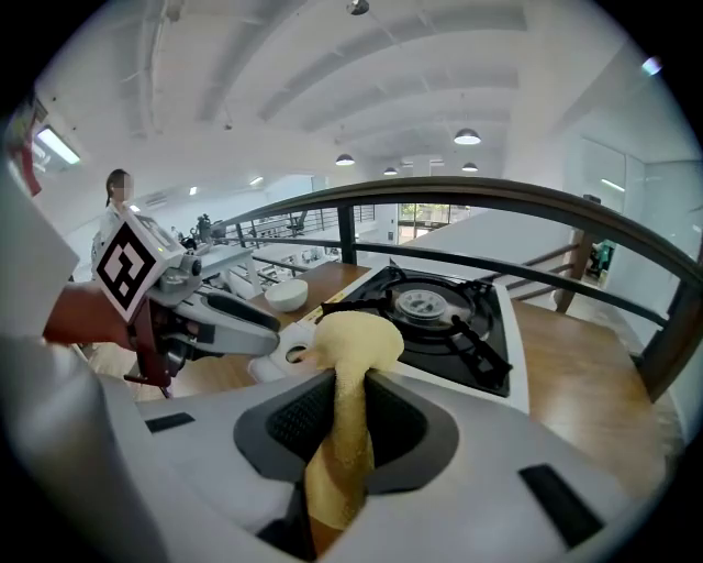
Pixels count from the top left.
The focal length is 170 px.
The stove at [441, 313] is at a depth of 0.19 metres.
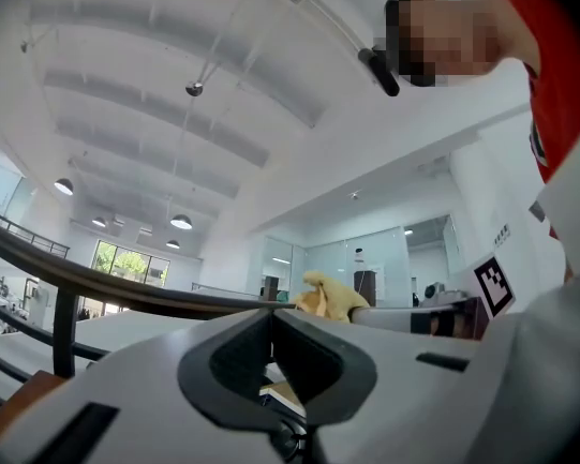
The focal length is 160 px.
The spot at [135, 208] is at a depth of 4.43 metres.
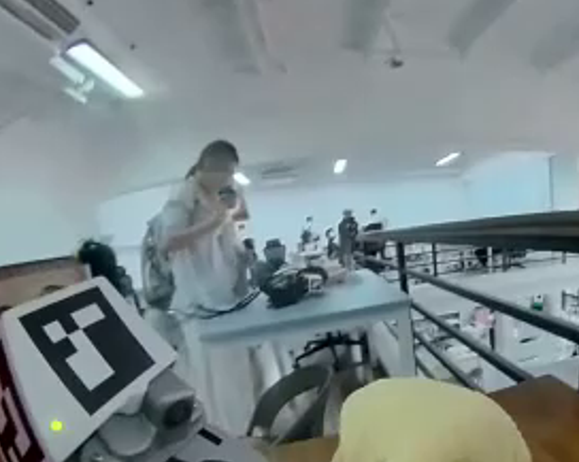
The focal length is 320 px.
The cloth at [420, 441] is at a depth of 0.08 metres.
